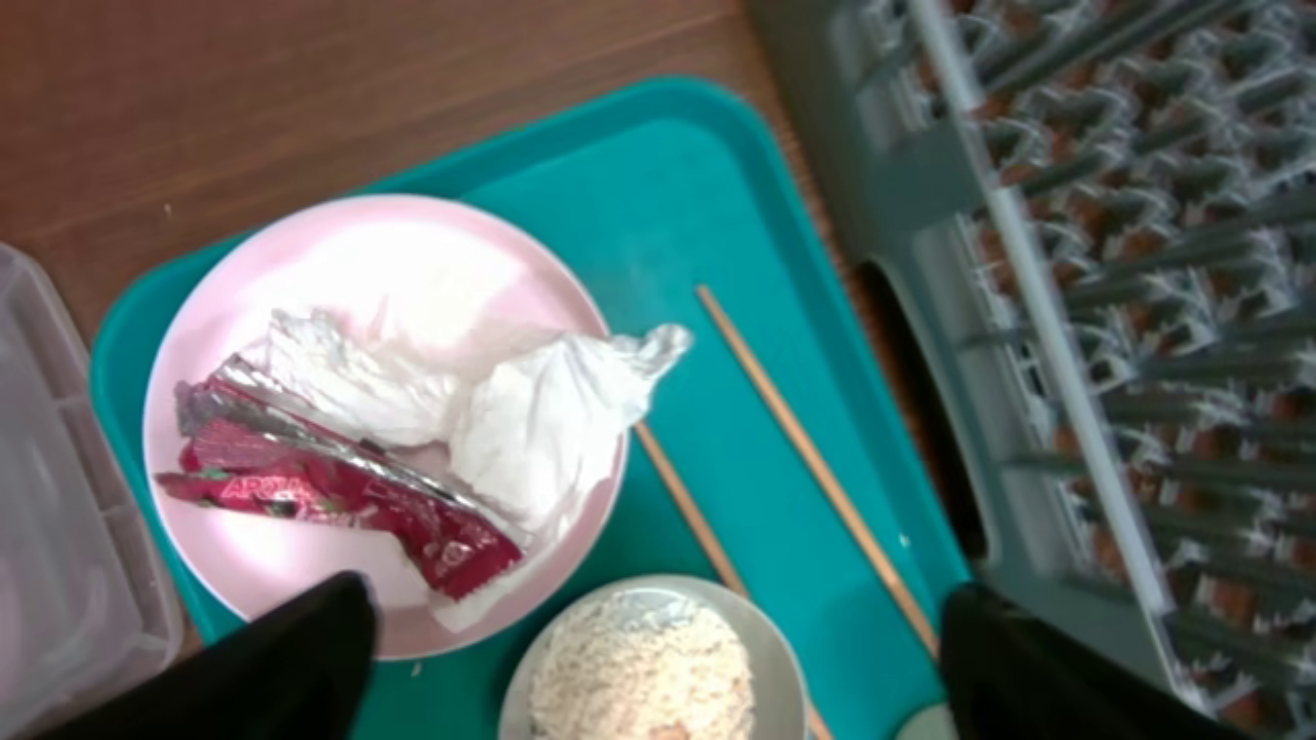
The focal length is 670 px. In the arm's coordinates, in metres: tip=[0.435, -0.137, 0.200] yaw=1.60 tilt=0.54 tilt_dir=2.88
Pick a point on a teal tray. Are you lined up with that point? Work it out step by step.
Teal tray: pixel (642, 181)
Going straight down, the gripper lands at: (581, 481)
Error right in the image ≈ 0.026 m
Error up in the image ≈ 0.133 m
Image right, in the arm's axes = (cos(yaw), sin(yaw)) = (cos(1.60), sin(1.60)) = (-0.029, 1.000)
Image up, in the arm's axes = (-sin(yaw), cos(yaw)) = (-1.000, -0.029)
Move = error right × image right + error up × image up = 0.026 × (-0.029, 1.000) + 0.133 × (-1.000, -0.029) = (-0.134, 0.022) m
Goal = tip + move = (0.435, -0.137) + (-0.134, 0.022) = (0.301, -0.115) m
Length of the move = √((-0.134)² + 0.022²) = 0.136 m
Lined up (within 0.02 m)? 0.136 ≥ 0.02, so no
